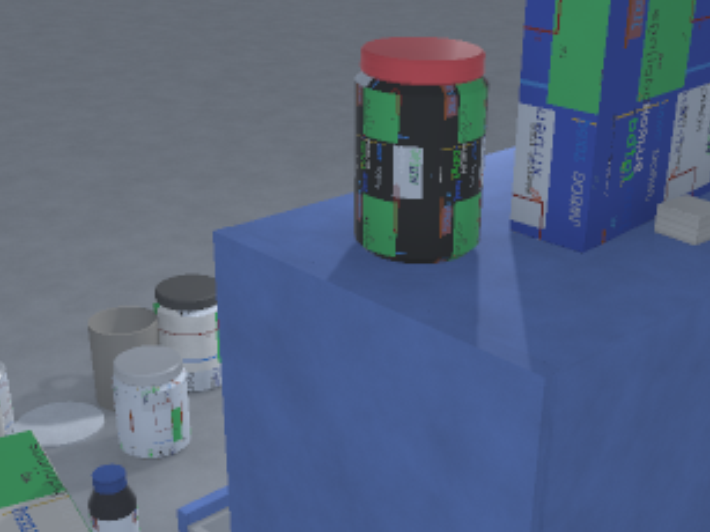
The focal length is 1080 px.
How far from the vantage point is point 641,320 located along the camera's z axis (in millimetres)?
625

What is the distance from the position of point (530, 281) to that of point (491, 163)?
0.25 m

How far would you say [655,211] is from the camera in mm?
785

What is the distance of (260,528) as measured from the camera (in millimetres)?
814

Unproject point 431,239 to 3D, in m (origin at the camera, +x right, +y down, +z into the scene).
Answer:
(0.049, -0.017, 0.690)

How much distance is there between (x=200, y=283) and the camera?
1331 mm

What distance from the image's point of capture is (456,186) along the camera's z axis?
682mm

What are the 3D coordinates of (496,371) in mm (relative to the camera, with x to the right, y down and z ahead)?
(77, 57, 584)

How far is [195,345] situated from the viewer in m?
1.30

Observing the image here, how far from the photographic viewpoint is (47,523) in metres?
0.58

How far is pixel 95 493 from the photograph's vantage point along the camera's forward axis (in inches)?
39.27
